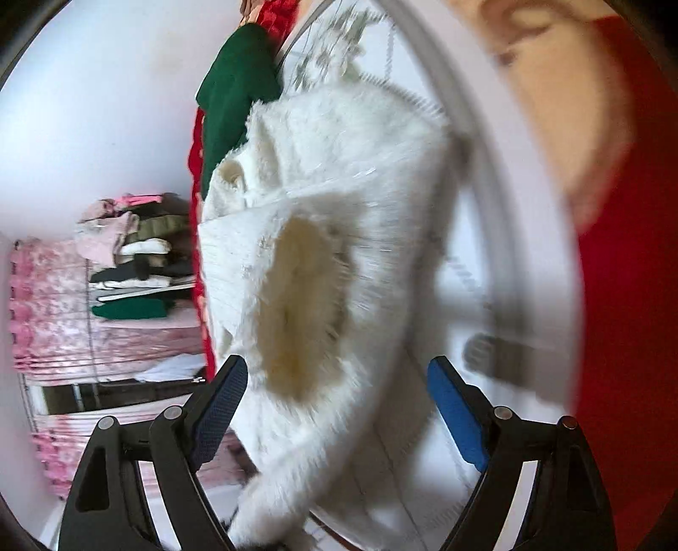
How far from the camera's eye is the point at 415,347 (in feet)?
0.52

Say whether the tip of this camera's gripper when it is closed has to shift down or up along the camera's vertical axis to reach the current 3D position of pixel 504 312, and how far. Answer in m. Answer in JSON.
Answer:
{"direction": "up", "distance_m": 0.025}

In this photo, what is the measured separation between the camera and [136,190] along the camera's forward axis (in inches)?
59.61

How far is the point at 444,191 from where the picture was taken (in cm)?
12.7

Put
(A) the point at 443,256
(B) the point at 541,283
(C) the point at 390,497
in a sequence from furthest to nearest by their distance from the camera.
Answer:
(C) the point at 390,497, (A) the point at 443,256, (B) the point at 541,283

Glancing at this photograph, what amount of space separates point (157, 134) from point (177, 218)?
28.73 inches

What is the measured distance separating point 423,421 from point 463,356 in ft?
0.20

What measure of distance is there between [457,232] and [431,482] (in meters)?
0.18

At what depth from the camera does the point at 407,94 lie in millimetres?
128

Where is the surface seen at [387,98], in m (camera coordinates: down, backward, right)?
(-0.127, -0.136, 0.037)

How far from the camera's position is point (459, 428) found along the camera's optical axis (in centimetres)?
7.9

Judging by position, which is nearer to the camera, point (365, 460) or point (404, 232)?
point (404, 232)

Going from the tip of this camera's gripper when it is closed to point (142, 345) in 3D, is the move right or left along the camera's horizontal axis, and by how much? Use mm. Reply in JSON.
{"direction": "left", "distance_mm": 1335}

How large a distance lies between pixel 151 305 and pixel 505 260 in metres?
1.94

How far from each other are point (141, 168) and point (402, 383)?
1.99m

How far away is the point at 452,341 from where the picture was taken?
0.14m

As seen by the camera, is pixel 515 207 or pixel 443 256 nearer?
pixel 515 207

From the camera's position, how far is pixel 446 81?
0.10 metres

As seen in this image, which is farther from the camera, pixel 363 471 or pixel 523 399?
pixel 363 471

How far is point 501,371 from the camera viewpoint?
0.360 feet

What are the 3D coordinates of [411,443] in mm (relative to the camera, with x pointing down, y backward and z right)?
(115, -162, 60)

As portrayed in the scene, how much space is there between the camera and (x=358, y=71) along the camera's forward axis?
0.16 meters

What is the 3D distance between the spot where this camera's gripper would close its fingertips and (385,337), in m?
0.04

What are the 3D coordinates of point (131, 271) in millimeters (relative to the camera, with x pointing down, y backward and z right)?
(-121, -1419, -1399)

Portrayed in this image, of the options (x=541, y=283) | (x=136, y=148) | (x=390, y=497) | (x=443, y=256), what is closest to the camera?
(x=541, y=283)

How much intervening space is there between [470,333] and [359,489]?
0.714ft

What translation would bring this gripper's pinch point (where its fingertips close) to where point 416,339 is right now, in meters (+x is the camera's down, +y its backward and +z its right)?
(-0.004, -0.027, 0.053)
